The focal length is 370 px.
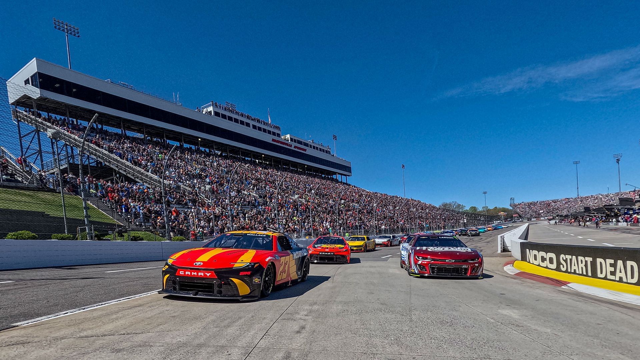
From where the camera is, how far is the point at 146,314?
5320 millimetres

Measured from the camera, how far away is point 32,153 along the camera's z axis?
24.5 meters

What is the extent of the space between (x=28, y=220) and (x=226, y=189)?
15.9 metres

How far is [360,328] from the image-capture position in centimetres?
475

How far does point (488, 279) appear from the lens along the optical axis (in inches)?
416

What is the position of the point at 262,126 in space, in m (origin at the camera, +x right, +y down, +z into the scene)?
(-9.72, -9.07, 63.34)

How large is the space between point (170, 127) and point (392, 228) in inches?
1232

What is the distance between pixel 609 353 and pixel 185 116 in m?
48.5

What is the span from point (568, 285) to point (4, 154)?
1079 inches

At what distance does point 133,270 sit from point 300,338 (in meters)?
10.8

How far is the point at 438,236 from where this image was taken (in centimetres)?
1238

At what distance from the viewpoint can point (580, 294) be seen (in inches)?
306

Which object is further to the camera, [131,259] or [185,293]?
[131,259]

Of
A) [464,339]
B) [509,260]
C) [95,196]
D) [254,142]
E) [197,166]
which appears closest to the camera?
[464,339]

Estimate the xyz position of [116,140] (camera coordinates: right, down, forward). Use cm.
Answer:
(-1870, -365, 3444)

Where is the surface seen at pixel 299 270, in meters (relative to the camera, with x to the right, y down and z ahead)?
(-0.51, 2.23, 9.26)

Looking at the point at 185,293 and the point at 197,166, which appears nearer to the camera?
the point at 185,293

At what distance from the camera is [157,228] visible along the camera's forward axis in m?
23.8

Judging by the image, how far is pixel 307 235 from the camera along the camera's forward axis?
33.8 metres

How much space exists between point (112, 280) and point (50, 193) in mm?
15659

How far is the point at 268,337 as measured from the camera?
4270mm

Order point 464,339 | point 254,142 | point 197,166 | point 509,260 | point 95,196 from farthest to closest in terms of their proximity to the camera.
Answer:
point 254,142 > point 197,166 > point 95,196 > point 509,260 > point 464,339
